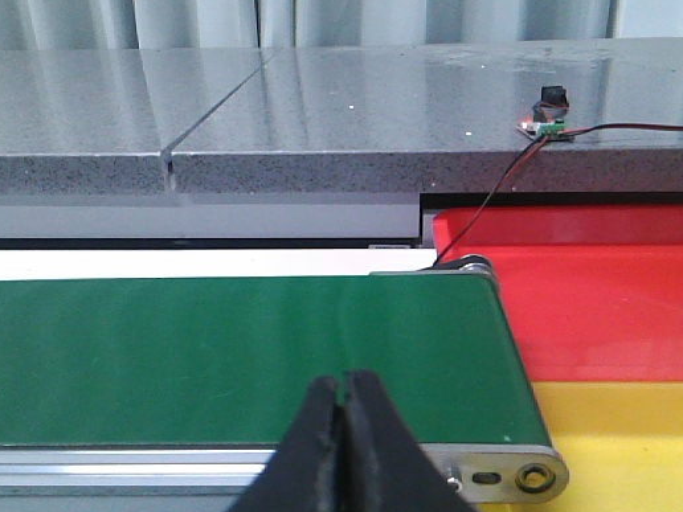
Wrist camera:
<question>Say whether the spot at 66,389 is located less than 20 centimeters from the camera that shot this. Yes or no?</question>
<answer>no</answer>
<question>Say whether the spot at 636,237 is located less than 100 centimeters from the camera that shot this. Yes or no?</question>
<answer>yes</answer>
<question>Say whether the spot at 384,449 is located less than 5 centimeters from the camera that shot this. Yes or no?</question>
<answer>no</answer>
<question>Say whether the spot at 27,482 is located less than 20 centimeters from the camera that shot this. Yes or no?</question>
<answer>no</answer>
